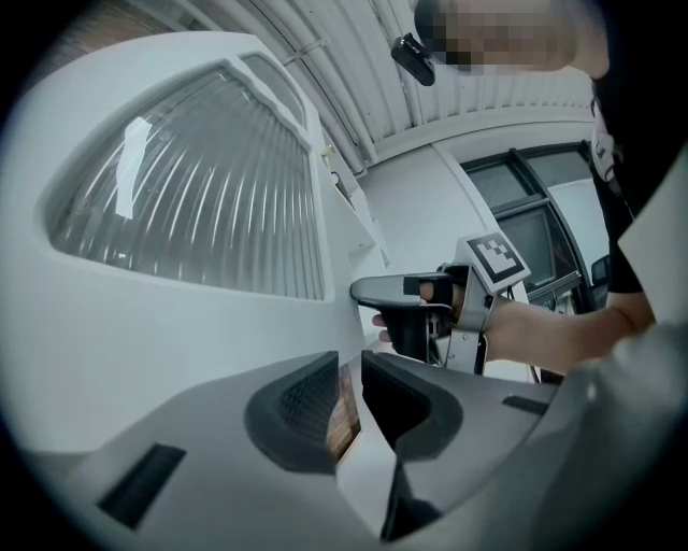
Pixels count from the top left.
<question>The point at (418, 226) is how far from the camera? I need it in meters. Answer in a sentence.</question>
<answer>In this image, the depth of the point at (418, 226) is roughly 1.155 m.</answer>
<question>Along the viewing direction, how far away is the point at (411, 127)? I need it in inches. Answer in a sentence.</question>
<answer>The point at (411, 127) lies at roughly 48.2 in from the camera.</answer>
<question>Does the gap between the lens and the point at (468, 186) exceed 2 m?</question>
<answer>No.</answer>
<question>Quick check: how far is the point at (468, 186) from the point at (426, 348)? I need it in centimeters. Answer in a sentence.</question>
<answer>The distance separating the point at (468, 186) and the point at (426, 348) is roughly 145.6 cm.</answer>
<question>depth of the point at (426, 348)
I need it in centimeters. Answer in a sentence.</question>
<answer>From where the picture was taken, the point at (426, 348) is about 16.6 cm away.</answer>
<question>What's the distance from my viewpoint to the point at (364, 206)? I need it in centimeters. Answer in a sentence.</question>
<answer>From the lens, the point at (364, 206) is about 69.2 cm away.</answer>
